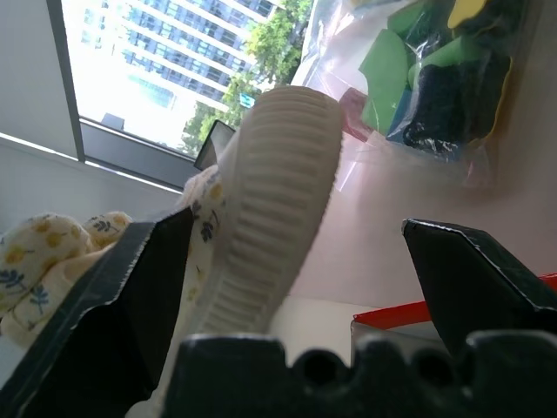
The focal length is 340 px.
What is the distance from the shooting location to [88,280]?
0.201 ft

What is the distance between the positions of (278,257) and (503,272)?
0.051 metres

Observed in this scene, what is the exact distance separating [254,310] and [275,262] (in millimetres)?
17

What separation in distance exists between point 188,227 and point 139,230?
1.09 inches

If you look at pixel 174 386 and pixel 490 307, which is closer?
pixel 174 386

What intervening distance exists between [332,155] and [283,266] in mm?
33

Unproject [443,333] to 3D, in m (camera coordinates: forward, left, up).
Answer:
(0.082, -0.041, -0.030)

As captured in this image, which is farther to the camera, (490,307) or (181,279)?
(181,279)

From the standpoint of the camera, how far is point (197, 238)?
0.107m

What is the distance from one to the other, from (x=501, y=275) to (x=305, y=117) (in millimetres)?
60

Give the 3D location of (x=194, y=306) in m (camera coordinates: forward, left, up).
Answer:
(0.104, 0.024, -0.030)

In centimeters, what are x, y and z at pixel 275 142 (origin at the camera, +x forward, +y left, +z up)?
(9.4, 0.0, 1.8)

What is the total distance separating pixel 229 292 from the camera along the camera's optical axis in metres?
0.099

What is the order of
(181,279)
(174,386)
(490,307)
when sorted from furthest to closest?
(181,279) > (490,307) > (174,386)

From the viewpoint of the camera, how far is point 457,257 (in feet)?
0.248

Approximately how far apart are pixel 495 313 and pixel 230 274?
0.064 meters

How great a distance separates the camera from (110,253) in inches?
2.64

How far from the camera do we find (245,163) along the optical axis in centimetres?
9.8

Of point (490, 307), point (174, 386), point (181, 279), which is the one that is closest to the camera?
point (174, 386)

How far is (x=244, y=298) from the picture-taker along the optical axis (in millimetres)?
98

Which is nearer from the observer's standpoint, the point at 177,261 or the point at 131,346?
the point at 131,346

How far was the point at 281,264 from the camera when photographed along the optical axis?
0.093 meters

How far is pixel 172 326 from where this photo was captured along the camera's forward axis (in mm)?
81
